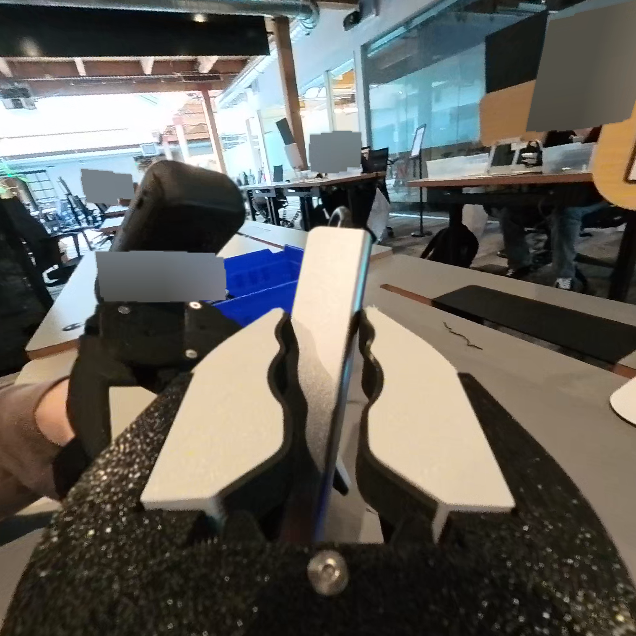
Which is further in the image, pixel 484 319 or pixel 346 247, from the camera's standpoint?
pixel 484 319

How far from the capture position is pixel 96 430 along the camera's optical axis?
0.134 meters

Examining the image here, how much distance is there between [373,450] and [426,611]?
3.0 cm

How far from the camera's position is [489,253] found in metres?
3.077

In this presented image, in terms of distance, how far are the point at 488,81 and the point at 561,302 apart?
5.714 ft

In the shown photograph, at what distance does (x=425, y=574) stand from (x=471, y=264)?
3103 millimetres

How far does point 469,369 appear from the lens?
35.9cm

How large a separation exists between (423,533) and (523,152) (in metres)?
2.143

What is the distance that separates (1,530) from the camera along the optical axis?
249mm

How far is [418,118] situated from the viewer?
15.895ft

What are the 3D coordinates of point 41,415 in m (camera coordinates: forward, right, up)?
(0.188, -0.152, -0.055)

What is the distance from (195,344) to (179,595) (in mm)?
151

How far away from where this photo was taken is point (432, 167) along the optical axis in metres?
2.125

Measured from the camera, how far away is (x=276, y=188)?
13.822 feet

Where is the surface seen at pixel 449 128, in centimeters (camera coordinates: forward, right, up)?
(448.3, 171.3, 242.5)

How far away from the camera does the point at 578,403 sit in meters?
0.291

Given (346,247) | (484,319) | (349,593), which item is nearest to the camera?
(349,593)

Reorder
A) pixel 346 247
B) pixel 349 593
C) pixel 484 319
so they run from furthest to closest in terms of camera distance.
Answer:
pixel 484 319 > pixel 346 247 > pixel 349 593

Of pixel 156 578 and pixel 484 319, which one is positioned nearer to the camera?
pixel 156 578

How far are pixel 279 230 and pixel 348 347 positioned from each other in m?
1.290

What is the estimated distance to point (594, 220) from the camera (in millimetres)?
2016

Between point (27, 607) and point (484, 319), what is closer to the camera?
point (27, 607)

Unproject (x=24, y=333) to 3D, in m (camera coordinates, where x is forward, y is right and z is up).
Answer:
(1.081, -0.918, -0.053)
